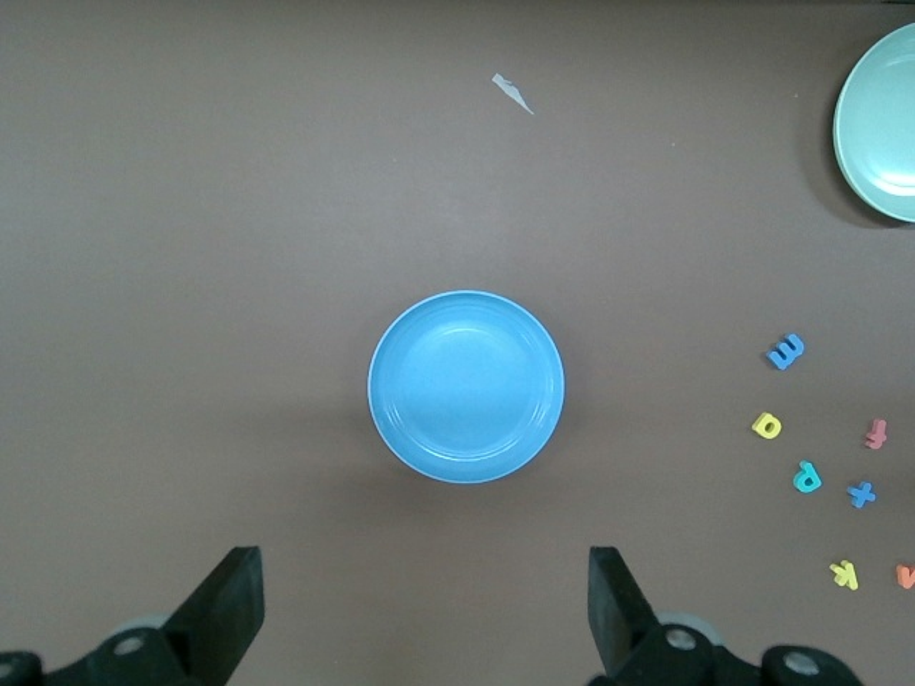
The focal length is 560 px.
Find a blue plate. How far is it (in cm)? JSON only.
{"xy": [465, 372], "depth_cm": 57.8}
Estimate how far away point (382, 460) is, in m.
0.589
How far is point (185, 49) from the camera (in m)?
0.538
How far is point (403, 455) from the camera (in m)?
0.568
